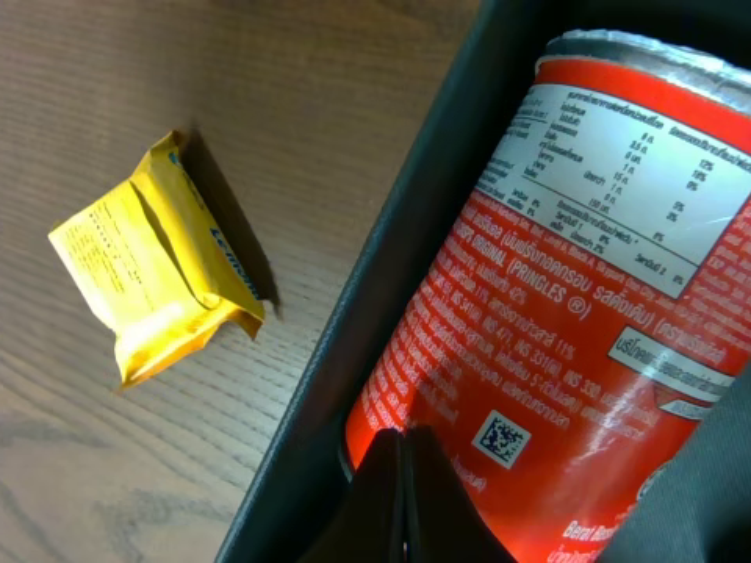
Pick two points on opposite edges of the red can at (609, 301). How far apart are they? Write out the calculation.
True span ~ 6.0 cm
Edges: (460, 216), (738, 374)
Span in the image = sqrt((738 - 460)**2 + (374 - 216)**2) = 320 px
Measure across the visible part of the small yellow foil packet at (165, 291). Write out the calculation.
True span ~ 6.1 cm
Edges: (115, 187), (194, 351)
Span in the image = sqrt((194 - 115)**2 + (351 - 187)**2) = 182 px
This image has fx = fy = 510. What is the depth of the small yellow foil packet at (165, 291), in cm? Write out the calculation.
Distance from the camera = focal length * true span / span in the image = 510 * 6.1 / 182 = 17.1 cm
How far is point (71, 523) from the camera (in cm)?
22.7
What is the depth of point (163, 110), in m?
0.191
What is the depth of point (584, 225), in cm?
8.8
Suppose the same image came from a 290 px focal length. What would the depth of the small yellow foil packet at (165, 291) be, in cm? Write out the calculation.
Distance from the camera = focal length * true span / span in the image = 290 * 6.1 / 182 = 9.7 cm
